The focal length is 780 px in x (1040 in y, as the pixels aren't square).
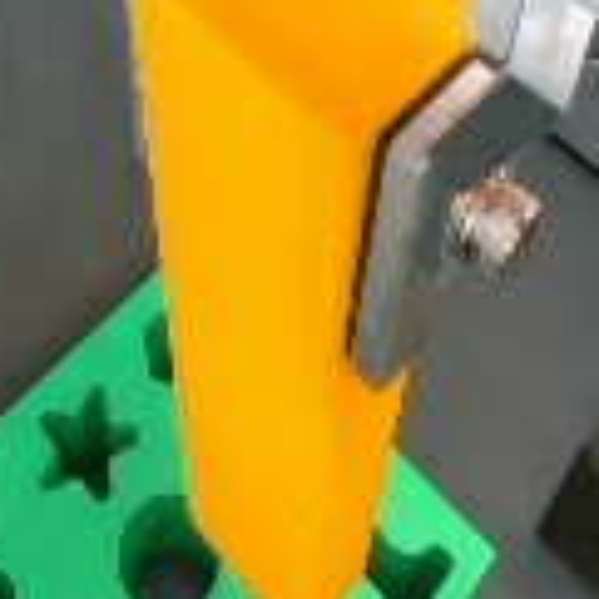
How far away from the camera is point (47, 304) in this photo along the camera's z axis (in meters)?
0.469

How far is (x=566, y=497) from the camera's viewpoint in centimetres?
43.9

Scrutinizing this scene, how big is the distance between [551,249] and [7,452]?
398mm

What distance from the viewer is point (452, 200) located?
121mm

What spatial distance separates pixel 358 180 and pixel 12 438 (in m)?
0.339

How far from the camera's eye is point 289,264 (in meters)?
0.141

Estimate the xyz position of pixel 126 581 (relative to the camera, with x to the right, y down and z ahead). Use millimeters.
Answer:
(-94, 115, 409)

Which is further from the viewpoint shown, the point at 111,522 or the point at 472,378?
the point at 472,378

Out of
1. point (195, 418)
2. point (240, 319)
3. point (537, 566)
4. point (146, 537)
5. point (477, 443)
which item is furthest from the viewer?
point (477, 443)

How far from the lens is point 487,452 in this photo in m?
0.495

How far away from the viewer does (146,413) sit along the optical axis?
42.7cm

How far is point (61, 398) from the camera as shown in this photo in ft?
1.396

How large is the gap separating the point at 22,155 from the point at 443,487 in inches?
11.64

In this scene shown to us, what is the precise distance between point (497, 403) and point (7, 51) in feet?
1.134

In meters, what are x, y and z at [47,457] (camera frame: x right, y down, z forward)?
(-0.137, 0.064, 0.406)

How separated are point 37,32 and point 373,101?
393 mm

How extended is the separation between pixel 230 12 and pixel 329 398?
60 mm

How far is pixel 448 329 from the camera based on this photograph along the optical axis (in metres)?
0.541

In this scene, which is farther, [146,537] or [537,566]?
[537,566]

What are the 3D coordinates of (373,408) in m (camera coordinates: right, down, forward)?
(0.017, 0.019, 0.178)

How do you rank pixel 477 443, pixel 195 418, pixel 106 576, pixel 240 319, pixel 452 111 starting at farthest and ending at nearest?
pixel 477 443, pixel 106 576, pixel 195 418, pixel 240 319, pixel 452 111

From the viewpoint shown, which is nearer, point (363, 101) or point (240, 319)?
point (363, 101)

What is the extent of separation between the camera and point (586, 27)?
10.0 centimetres
